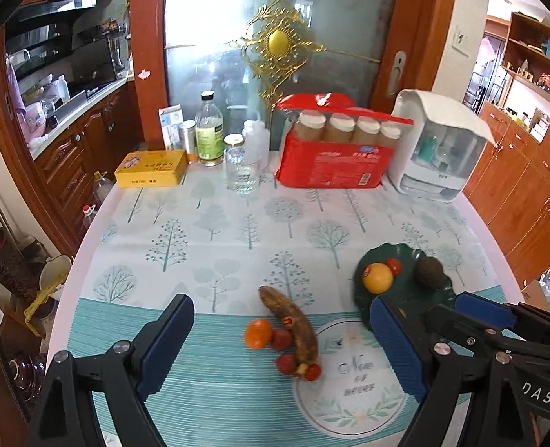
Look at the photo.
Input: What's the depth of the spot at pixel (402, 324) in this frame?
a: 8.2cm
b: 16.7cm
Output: a
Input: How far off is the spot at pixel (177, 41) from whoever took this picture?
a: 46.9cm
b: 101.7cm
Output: a
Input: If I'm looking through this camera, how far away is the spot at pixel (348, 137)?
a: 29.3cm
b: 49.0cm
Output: b
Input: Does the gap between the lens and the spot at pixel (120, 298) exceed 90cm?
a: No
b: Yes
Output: a
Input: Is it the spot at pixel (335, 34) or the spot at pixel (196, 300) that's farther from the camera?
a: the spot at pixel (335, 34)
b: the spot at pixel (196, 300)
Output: a
